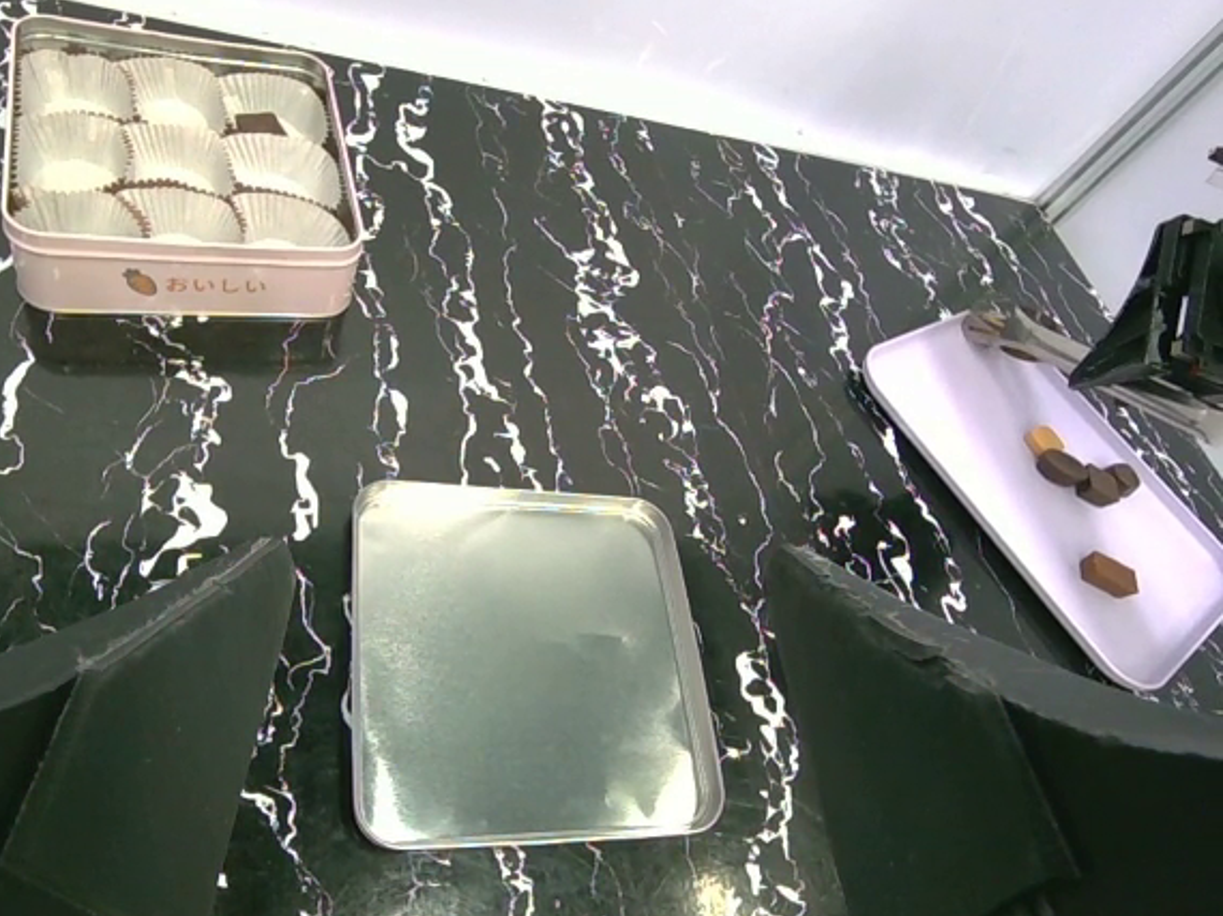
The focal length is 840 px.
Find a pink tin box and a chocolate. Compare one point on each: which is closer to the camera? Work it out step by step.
Pink tin box: at (177, 166), depth ≈ 49.8 cm
Chocolate: at (1101, 571), depth ≈ 60.1 cm
Comparison: 49.8 < 60.1
Answer: pink tin box
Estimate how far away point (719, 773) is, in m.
0.431
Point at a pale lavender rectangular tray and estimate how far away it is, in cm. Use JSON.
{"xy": [962, 400], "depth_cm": 67.8}
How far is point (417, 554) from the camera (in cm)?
44.3
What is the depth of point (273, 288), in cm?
47.7
